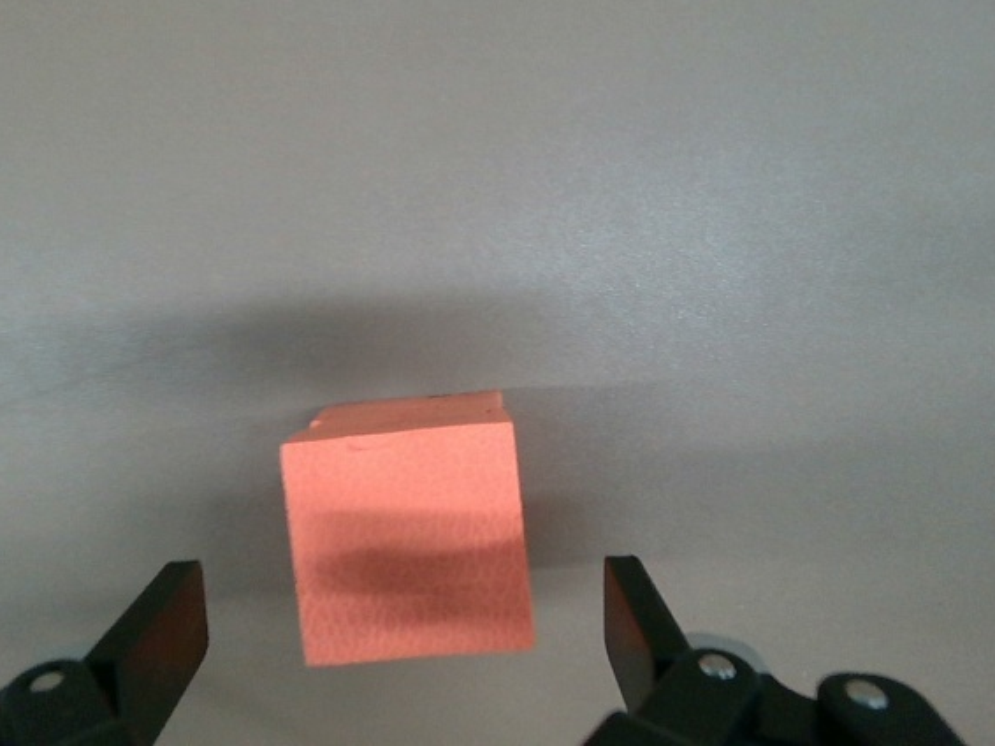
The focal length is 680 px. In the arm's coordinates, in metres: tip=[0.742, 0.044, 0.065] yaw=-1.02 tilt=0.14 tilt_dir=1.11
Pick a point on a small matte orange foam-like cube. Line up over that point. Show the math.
Small matte orange foam-like cube: at (401, 486)
Spot straight below the gripper: (410, 562)
Gap right in the picture ≈ -0.002 m
Gap up in the picture ≈ 0.019 m
Picture right, in the arm's axes = (cos(yaw), sin(yaw)) = (cos(-1.02), sin(-1.02)) = (0.523, -0.852)
Picture up, in the arm's axes = (-sin(yaw), cos(yaw)) = (0.852, 0.523)
Move = gap right × picture right + gap up × picture up = -0.002 × (0.523, -0.852) + 0.019 × (0.852, 0.523) = (0.015, 0.012) m
New position = tip + move = (0.742, 0.044) + (0.015, 0.012) = (0.757, 0.056) m
Distance to move = √(0.015² + 0.012²) = 0.019 m
Lined up to begin with (within 0.02 m)? 0.019 < 0.02, so yes
